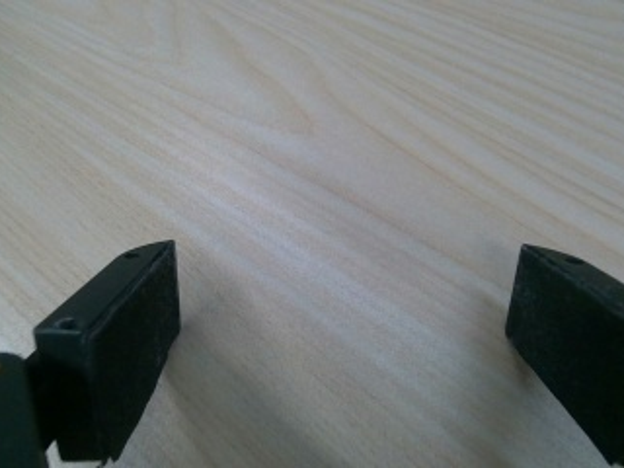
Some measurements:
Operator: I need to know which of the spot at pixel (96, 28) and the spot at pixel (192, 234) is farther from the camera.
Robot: The spot at pixel (96, 28).
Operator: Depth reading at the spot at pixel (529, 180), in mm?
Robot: 128 mm.
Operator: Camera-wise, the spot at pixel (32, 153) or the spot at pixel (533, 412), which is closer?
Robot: The spot at pixel (533, 412).
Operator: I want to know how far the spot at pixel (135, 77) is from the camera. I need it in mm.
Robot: 145 mm.
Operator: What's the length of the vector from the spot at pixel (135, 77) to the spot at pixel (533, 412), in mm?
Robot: 154 mm.
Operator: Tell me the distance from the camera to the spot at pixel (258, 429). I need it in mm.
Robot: 95 mm.
